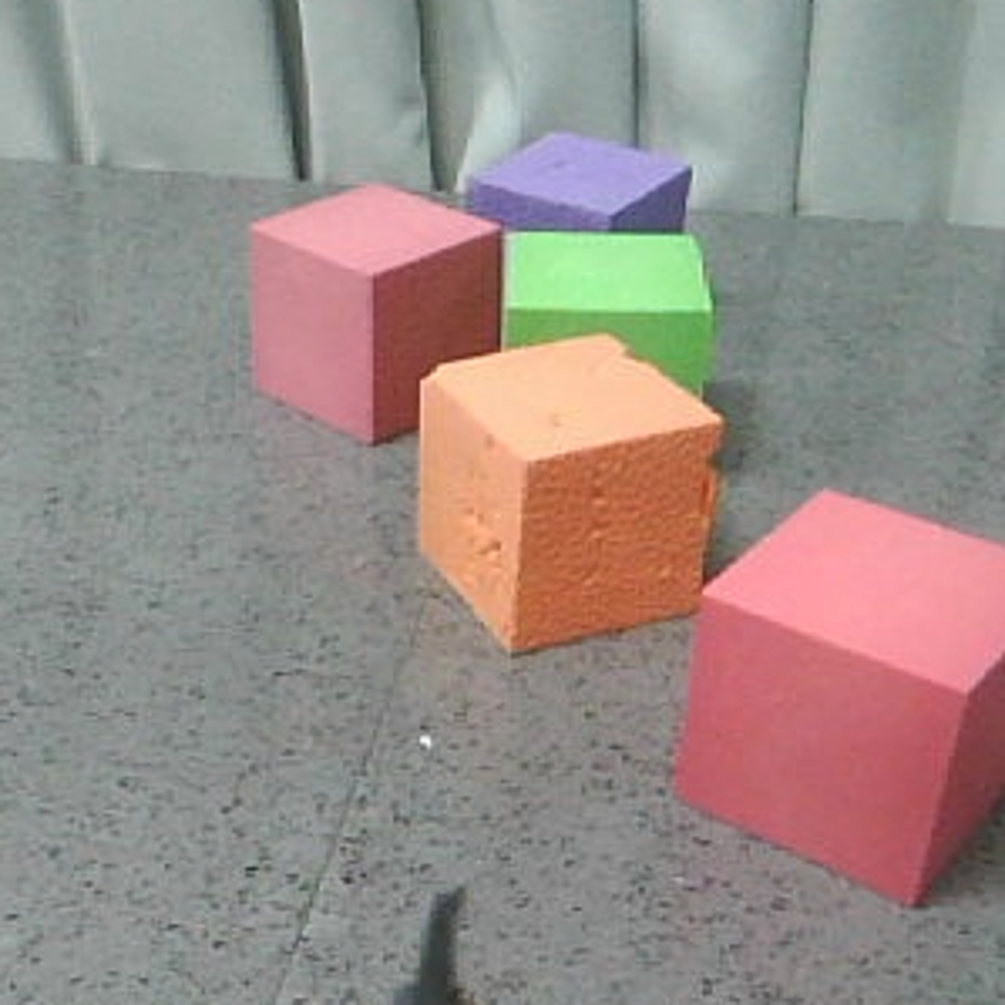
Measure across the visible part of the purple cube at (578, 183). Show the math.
Physical span: about 7.9 cm
Edge pixels: (472, 183), (690, 183)
Apparent span = 690 - 472 = 218 px
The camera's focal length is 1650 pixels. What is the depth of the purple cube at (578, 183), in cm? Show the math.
Depth = focal length * physical span / apparent span = 1650 * 7.9 / 218 = 59.8 cm
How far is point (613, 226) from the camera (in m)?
0.56
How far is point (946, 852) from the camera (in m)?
0.38
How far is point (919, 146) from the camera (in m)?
0.70
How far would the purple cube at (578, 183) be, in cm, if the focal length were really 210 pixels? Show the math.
Depth = focal length * physical span / apparent span = 210 * 7.9 / 218 = 7.6 cm
